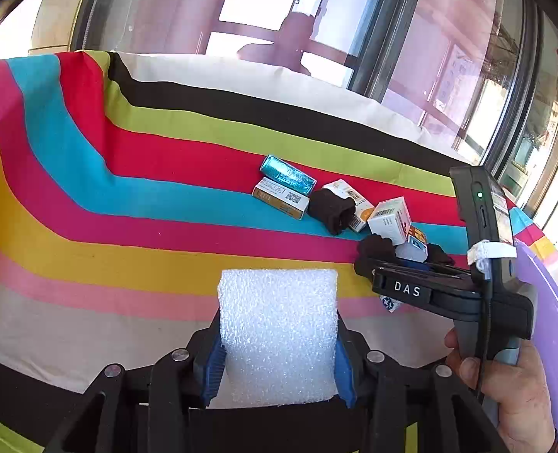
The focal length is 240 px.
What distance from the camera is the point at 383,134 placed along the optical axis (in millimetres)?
344

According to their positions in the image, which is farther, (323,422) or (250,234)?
(250,234)

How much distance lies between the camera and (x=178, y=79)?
26.9cm

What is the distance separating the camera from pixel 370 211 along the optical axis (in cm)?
30.1

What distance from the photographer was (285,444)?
9.1 cm

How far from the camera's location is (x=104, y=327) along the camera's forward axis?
0.114m

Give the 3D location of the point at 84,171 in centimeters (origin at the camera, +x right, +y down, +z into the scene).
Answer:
(-20.6, -6.5, 18.5)

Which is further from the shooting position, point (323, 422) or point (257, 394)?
point (323, 422)

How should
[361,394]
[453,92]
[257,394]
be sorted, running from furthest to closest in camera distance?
[453,92], [257,394], [361,394]

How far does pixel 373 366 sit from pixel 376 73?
41.8 centimetres

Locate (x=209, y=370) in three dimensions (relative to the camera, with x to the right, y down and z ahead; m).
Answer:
(-0.024, 0.048, 0.067)

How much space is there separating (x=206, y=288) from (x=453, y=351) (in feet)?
0.656

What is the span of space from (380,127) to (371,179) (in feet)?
0.292

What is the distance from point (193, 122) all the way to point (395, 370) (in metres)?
0.327

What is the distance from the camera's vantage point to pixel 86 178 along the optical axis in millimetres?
189

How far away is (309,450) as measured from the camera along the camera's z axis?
0.292ft

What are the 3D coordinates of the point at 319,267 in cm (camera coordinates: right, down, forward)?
(3.9, 3.9, 22.4)

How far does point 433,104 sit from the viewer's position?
431 mm

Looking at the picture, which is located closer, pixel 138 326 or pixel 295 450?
pixel 295 450

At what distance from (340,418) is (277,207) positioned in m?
0.228

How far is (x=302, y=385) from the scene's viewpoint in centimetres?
8.5

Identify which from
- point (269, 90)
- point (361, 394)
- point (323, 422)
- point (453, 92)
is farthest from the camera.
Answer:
point (453, 92)

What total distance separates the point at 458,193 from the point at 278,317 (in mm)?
139
